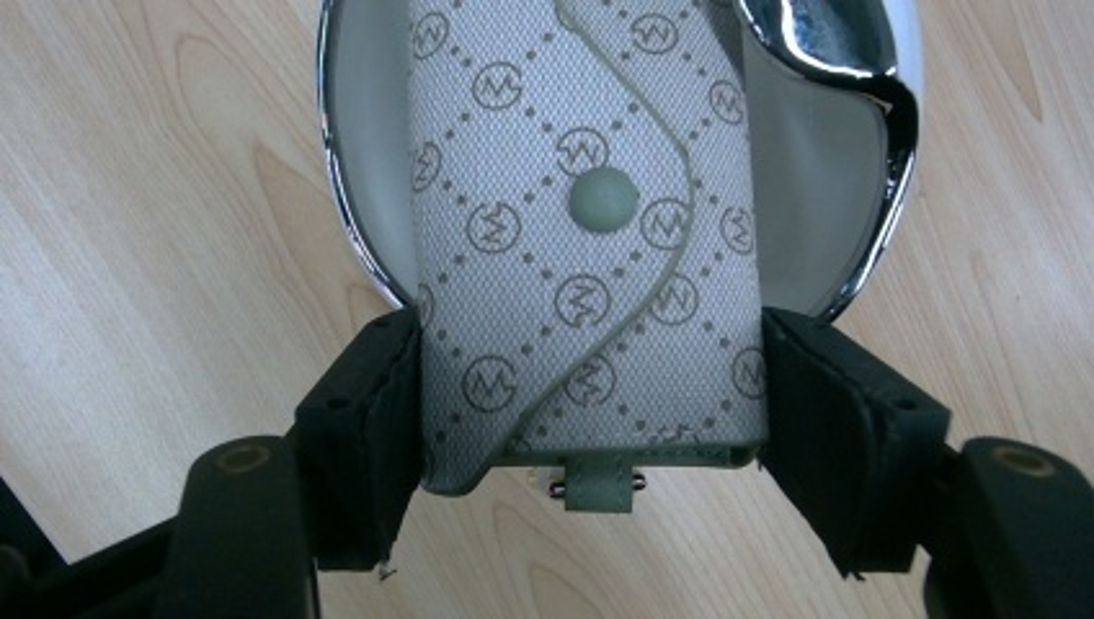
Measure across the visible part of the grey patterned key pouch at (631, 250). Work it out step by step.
Real size ~ 5.1 cm
Endpoints: (420, 259), (752, 245)
Size in the image = sqrt((752 - 420)**2 + (259 - 245)**2) = 332 px
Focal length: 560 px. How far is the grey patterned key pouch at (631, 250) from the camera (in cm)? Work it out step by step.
Depth = focal length * real size / size in the image = 560 * 5.1 / 332 = 8.6 cm
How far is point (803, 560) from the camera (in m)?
0.232
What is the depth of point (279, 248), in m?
0.195
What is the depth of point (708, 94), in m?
0.087
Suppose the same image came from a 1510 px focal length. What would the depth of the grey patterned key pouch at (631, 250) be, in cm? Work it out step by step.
Depth = focal length * real size / size in the image = 1510 * 5.1 / 332 = 23.2 cm
